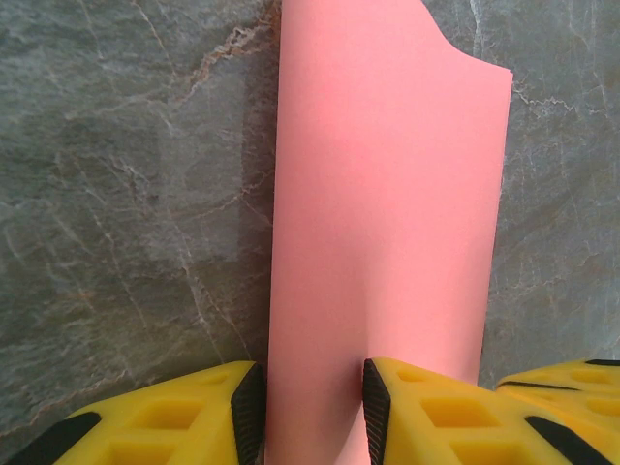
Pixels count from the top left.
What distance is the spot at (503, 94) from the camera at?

approx. 0.124 metres

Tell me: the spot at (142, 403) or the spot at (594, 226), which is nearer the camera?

the spot at (142, 403)

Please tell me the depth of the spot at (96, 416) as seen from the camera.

approx. 0.063 metres

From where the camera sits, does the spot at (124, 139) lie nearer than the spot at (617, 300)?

yep

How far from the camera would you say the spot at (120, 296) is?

approx. 0.075 metres

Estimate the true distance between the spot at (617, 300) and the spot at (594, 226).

approx. 0.052 metres

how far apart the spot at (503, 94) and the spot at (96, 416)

approx. 0.140 metres

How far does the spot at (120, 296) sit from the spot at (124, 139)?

approx. 0.031 metres

